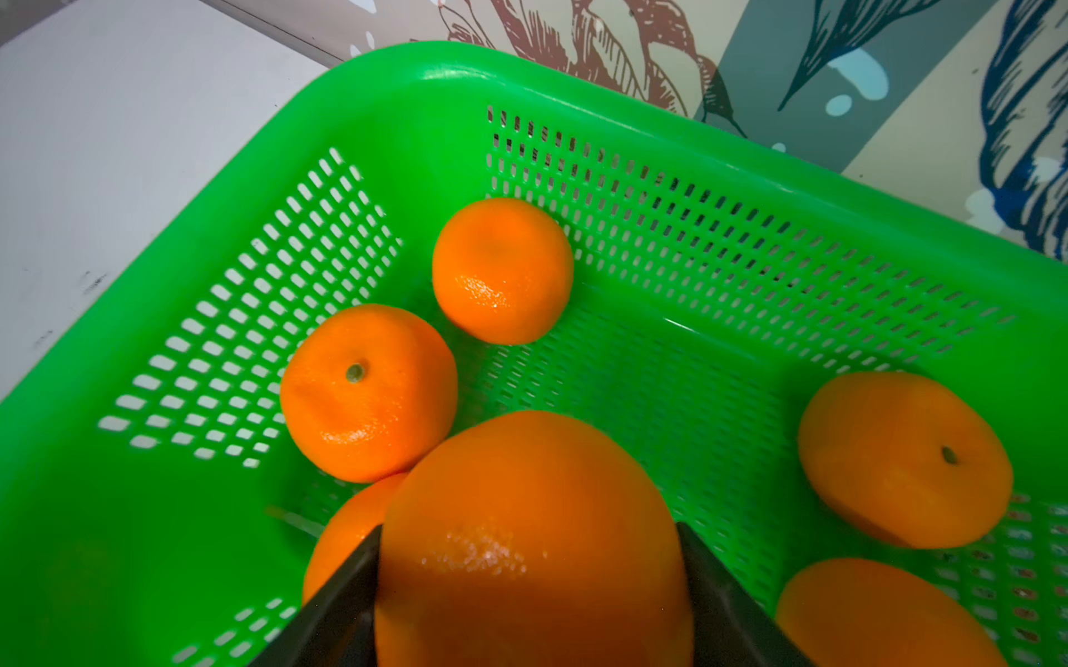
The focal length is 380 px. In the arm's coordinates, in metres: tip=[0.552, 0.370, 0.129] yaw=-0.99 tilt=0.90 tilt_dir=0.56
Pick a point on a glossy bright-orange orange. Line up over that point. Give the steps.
Glossy bright-orange orange: at (529, 491)
Going straight down, the gripper lands at: (533, 542)
Offset right in the picture ≈ -0.003 m
Offset up in the picture ≈ 0.010 m
Picture right, in the arm's axes = (cos(yaw), sin(yaw)) = (cos(-0.99), sin(-0.99)) = (0.549, -0.836)
Picture up, in the arm's axes = (-sin(yaw), cos(yaw)) = (0.836, 0.549)
Move = offset right × picture right + offset up × picture up = -0.003 × (0.549, -0.836) + 0.010 × (0.836, 0.549) = (0.007, 0.008) m
Target = tip + move = (0.552, 0.370) + (0.007, 0.008) = (0.559, 0.378) m
Length of the move = √(0.007² + 0.008²) = 0.011 m
Already lined up (within 0.02 m)? 0.011 < 0.02, so yes
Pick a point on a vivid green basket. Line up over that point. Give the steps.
Vivid green basket: at (577, 110)
Going straight down, the gripper lands at: (533, 542)
Offset right in the picture ≈ 0.019 m
Offset up in the picture ≈ 0.161 m
Picture right, in the arm's axes = (cos(yaw), sin(yaw)) = (cos(-0.99), sin(-0.99)) = (0.549, -0.836)
Picture up, in the arm's axes = (-sin(yaw), cos(yaw)) = (0.836, 0.549)
Move = offset right × picture right + offset up × picture up = 0.019 × (0.549, -0.836) + 0.161 × (0.836, 0.549) = (0.145, 0.073) m
Target = tip + move = (0.552, 0.370) + (0.145, 0.073) = (0.697, 0.443) m
Length of the move = √(0.145² + 0.073²) = 0.162 m
Already lined up (within 0.02 m)? 0.162 ≥ 0.02, so no
